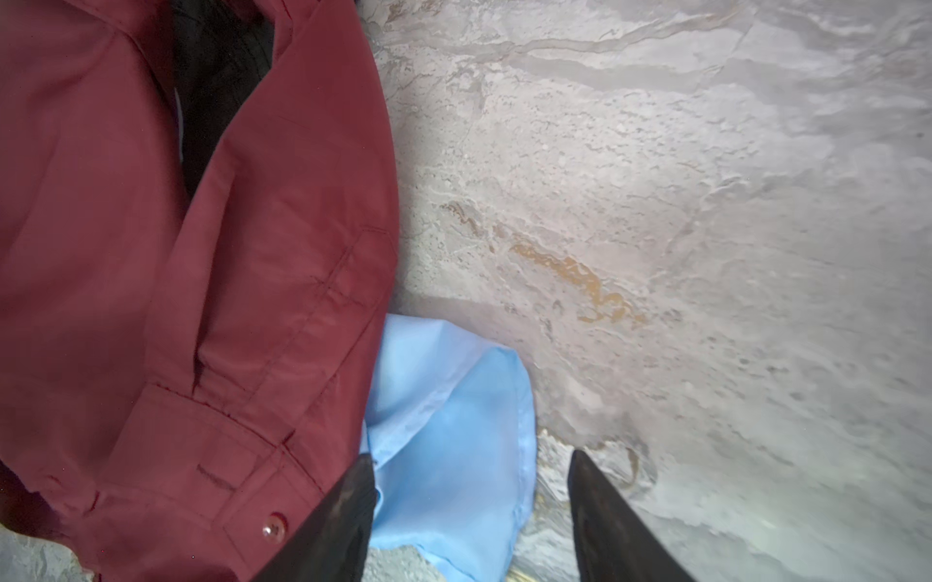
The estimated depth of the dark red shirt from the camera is 14.1 centimetres.
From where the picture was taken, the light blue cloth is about 15.9 centimetres away.
